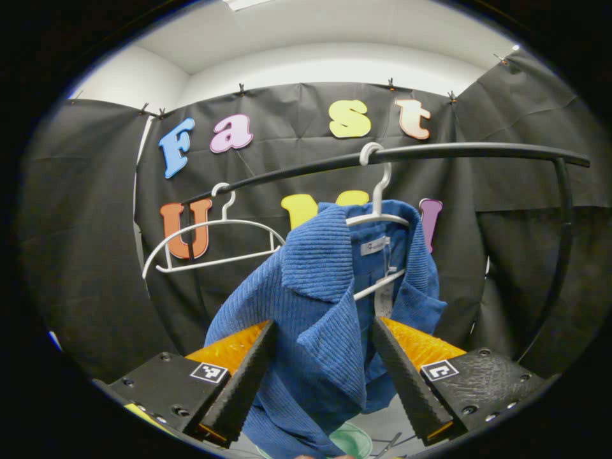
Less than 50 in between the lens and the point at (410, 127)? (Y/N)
Y
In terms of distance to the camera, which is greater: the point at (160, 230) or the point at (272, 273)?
The point at (160, 230) sits farther back.
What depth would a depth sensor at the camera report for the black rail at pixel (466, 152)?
4.6 in or so.
